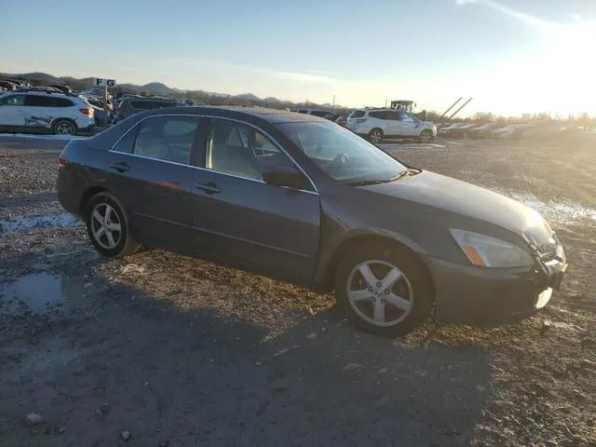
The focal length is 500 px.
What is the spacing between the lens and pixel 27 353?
3268 millimetres

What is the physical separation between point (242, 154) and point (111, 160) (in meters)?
1.52

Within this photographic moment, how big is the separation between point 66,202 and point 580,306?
512cm

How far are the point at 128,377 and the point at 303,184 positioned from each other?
5.93 ft

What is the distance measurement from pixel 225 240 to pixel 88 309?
3.96 ft

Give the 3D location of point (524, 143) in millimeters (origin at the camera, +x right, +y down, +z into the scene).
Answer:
(15424, -5416, 34000)

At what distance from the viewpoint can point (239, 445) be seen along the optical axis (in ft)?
8.22

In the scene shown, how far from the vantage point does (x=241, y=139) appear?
4.33 meters

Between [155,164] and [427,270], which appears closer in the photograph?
[427,270]

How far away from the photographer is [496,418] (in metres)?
2.81

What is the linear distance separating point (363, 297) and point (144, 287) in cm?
200

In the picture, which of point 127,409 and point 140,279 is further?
point 140,279

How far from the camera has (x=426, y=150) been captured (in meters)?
22.2

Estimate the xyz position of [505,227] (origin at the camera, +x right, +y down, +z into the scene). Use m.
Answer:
(1.44, 0.03, 3.48)

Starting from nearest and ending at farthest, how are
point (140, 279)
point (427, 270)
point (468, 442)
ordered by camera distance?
point (468, 442)
point (427, 270)
point (140, 279)

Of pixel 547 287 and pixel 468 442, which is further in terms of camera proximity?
pixel 547 287

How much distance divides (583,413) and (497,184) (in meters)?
9.74

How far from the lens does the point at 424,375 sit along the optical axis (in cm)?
321

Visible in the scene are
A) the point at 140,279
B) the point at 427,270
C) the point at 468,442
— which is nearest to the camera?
the point at 468,442

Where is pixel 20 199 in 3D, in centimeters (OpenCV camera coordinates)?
(-412, -35, 744)

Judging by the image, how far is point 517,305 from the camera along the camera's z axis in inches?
133

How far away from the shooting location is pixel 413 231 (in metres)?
3.45

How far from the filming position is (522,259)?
338 cm
